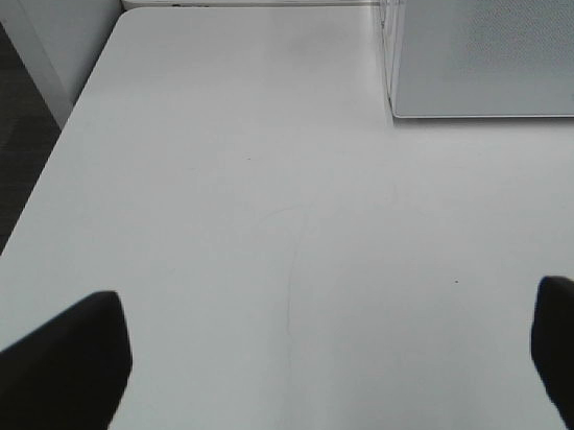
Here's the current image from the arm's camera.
Moving straight along its axis, the tool tip reaches the level of the microwave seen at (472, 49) after thirty-eight centimetres.
The lateral and vertical move bringing the gripper in line with the microwave is thirteen centimetres to the right and four centimetres up.
